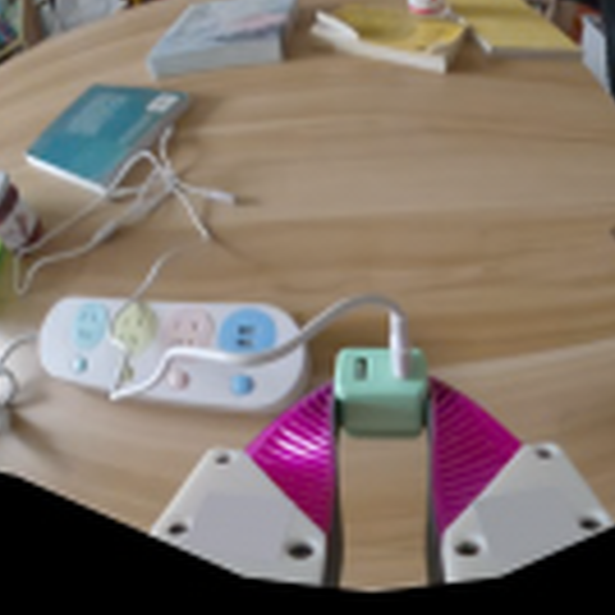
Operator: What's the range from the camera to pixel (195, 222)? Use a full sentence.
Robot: The range from the camera to pixel (195, 222) is 0.362m.
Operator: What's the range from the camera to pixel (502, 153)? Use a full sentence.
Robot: The range from the camera to pixel (502, 153) is 0.351m.
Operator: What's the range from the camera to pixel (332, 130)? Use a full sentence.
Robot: The range from the camera to pixel (332, 130) is 0.397m.
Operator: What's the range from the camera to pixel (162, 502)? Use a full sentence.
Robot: The range from the camera to pixel (162, 502) is 0.251m.
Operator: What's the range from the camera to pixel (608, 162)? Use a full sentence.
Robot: The range from the camera to pixel (608, 162) is 0.327m.
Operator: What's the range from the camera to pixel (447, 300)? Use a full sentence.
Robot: The range from the camera to pixel (447, 300) is 0.292m.
